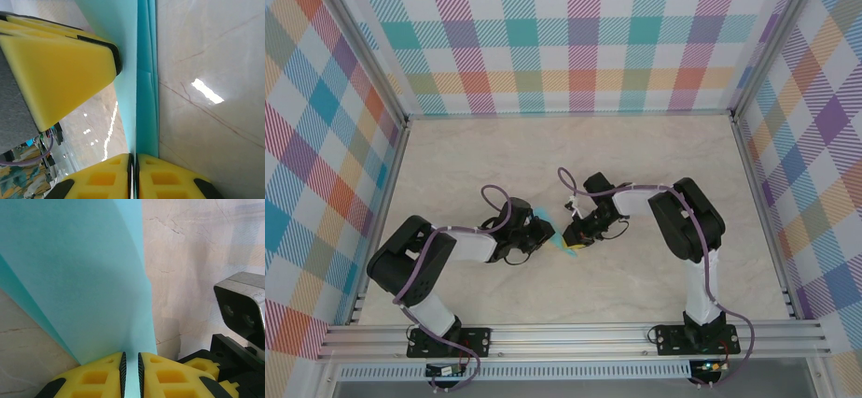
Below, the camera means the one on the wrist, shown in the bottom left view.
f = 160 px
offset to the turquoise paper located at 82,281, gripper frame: 0.020 metres left, 0.049 metres up, 0.004 metres back
